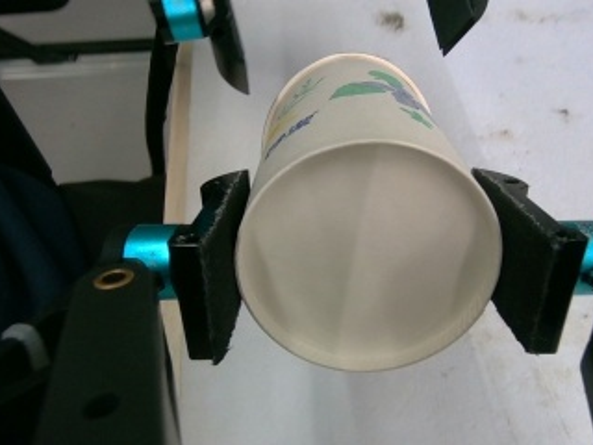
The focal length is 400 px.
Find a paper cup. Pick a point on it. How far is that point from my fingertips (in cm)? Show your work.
Where the fingertips would meet: at (359, 245), depth ≈ 11.2 cm
Paper cup: at (367, 254), depth ≈ 8.3 cm
Forward = object depth - fingertip depth = 8.3 - 11.2 = -2.9 cm
Right of the fingertips ≈ -0.1 cm
Down from the fingertips ≈ 0.0 cm
Straight-line distance = sqrt(forward^2 + right^2 + down^2) = sqrt((-2.9)^2 + (-0.1)^2 + 0.0^2) = 2.9 cm
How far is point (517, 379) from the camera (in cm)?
18.3
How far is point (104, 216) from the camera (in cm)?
34.2
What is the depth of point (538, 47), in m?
0.319
